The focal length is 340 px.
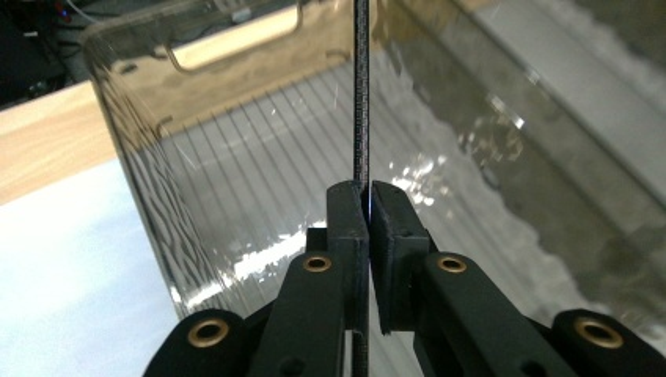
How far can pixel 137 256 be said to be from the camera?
7.65 inches

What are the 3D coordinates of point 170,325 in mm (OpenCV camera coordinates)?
(-87, 73, 180)

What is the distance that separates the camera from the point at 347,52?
0.842 feet

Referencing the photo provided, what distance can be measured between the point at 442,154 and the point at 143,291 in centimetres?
19.0

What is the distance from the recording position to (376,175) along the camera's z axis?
0.716 feet

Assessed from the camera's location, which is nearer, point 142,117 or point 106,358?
point 106,358

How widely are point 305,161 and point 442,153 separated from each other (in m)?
0.086

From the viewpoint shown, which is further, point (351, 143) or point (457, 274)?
point (351, 143)

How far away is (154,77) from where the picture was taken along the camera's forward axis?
20.2 centimetres

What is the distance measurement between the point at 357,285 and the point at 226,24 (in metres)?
0.183

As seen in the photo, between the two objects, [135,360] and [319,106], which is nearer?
[135,360]

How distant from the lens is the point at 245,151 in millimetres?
223

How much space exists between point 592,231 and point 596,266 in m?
0.019

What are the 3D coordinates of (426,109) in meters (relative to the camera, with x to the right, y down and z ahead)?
(0.056, -0.048, 0.205)

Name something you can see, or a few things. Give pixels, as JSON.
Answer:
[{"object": "thin black chopstick", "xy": [360, 87]}]

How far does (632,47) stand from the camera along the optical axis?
0.255 metres

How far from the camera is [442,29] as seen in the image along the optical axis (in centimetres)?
19.5

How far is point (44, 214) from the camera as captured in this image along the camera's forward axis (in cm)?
20.3
